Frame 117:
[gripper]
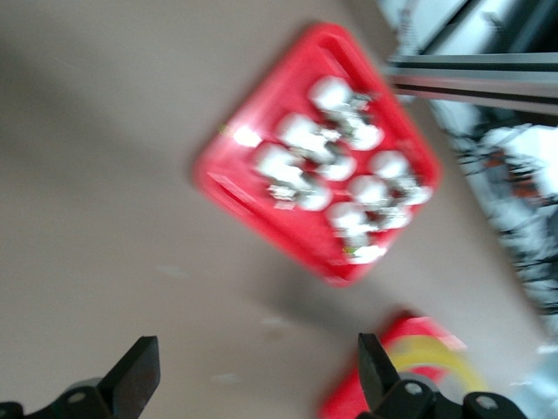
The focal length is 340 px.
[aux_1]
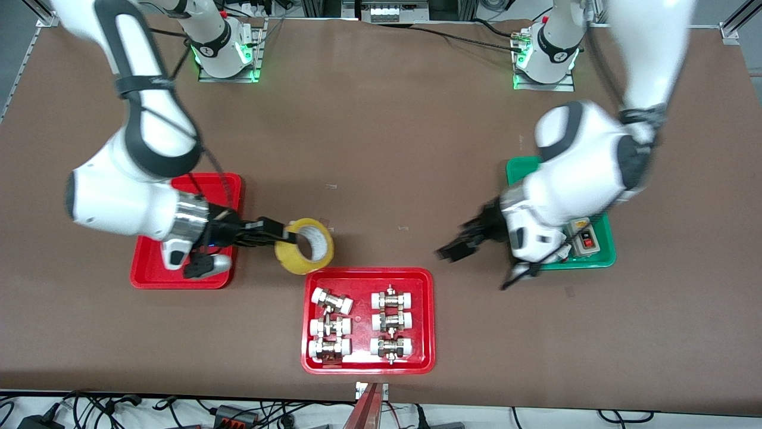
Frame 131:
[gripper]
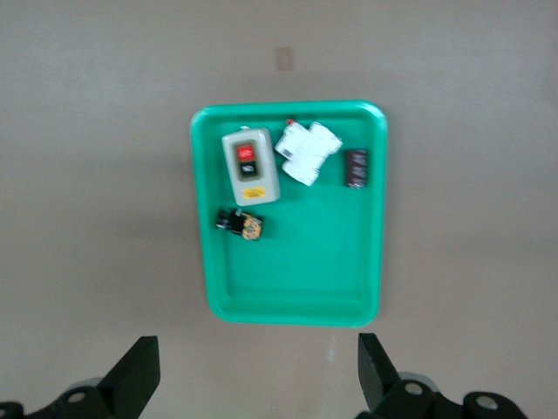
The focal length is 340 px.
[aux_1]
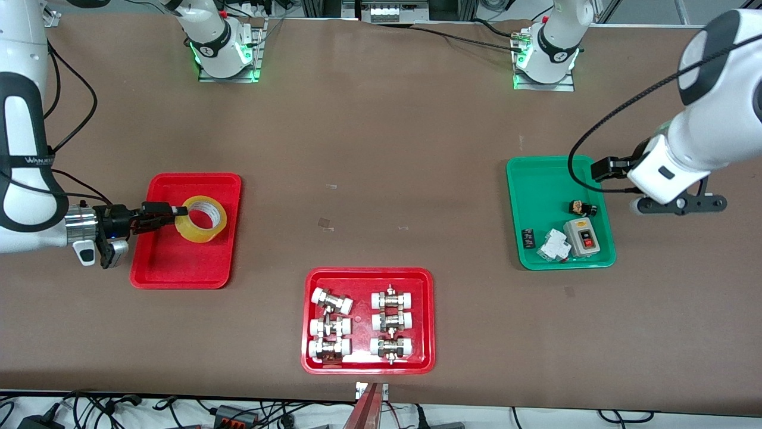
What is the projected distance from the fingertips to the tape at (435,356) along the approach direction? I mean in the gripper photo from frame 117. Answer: 10.9 in
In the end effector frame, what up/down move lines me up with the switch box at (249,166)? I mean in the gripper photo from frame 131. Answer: up by 3.9 in
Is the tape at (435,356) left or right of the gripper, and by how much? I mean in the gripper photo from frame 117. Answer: right by 8.6 in
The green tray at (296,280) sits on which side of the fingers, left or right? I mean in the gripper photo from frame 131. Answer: right
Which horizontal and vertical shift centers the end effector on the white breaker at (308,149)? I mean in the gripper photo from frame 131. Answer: right by 1.7 in, then up by 4.7 in
